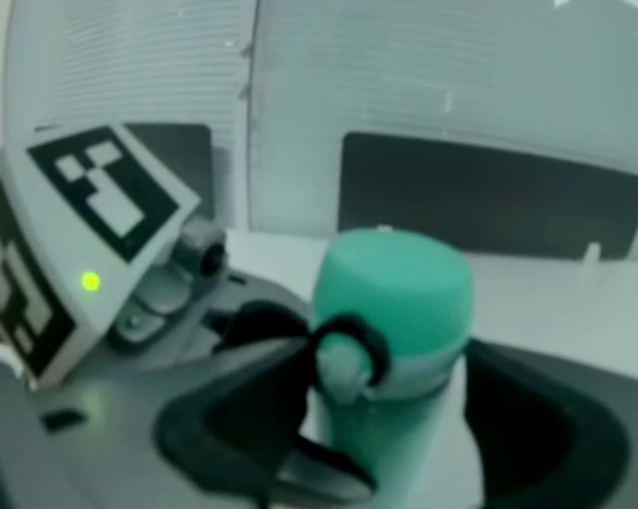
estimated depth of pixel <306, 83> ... 53 cm
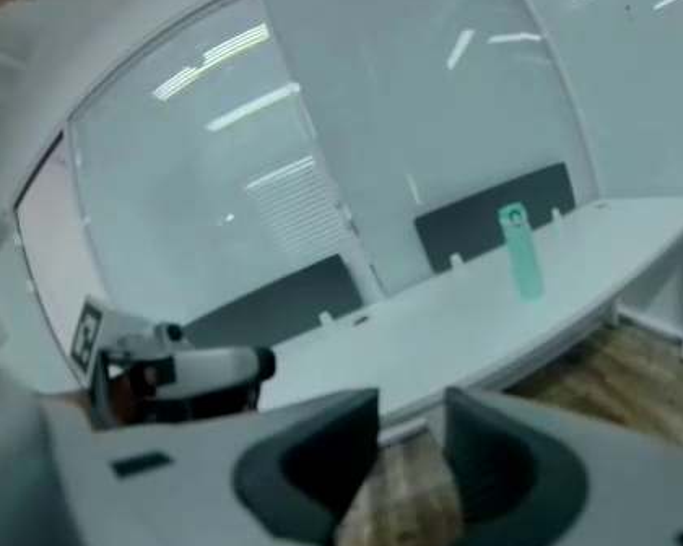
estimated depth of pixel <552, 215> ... 83 cm
